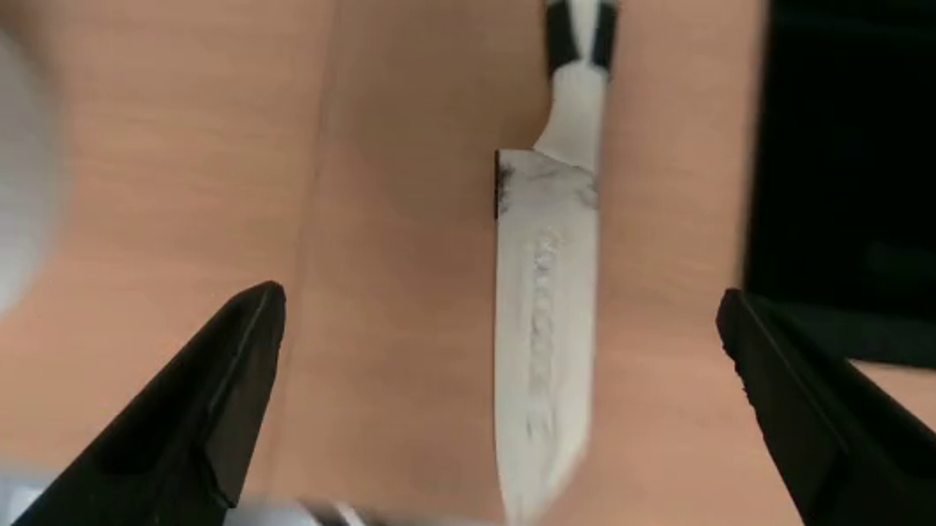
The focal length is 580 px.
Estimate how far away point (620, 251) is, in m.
0.278
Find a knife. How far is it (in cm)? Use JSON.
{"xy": [541, 336], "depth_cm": 26.0}
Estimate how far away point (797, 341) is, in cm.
10.7
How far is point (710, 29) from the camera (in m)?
0.291
